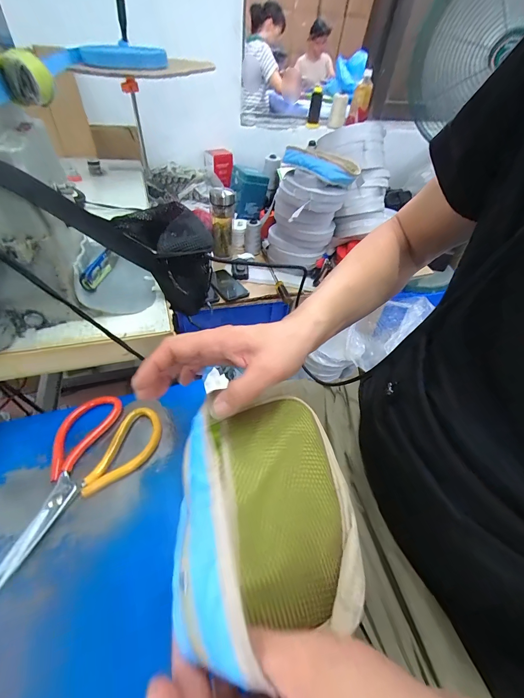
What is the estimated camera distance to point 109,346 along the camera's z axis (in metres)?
0.364

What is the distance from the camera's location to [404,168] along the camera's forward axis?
138.6cm

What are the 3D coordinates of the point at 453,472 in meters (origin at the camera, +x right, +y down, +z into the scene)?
(0.159, 0.102, 0.248)

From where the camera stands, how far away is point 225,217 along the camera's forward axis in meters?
0.954

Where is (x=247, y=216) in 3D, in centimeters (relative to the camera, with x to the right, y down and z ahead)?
(-5.2, -48.0, 108.2)

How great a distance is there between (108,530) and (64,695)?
4.10 inches

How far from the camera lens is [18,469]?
1.059 ft

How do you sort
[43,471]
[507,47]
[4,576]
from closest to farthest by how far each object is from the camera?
[4,576] < [43,471] < [507,47]

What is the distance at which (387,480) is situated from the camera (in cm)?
35.1

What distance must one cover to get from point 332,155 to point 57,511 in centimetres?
104.3

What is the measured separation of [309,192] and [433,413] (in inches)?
28.26

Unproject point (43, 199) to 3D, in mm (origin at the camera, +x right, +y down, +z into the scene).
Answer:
(-212, -145, 289)

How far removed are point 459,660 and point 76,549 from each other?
0.341 m

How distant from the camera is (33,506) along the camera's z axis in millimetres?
292

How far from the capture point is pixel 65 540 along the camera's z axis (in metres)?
0.280

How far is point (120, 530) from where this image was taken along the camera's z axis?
289 mm

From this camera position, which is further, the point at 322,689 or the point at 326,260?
the point at 326,260

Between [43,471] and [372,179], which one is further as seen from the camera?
[372,179]

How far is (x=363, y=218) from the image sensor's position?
964 mm

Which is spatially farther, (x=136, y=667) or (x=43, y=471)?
(x=43, y=471)

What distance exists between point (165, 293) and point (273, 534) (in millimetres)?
329

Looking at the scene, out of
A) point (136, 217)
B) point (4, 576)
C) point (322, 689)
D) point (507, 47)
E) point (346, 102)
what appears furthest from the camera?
point (346, 102)

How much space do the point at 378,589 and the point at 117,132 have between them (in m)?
1.462
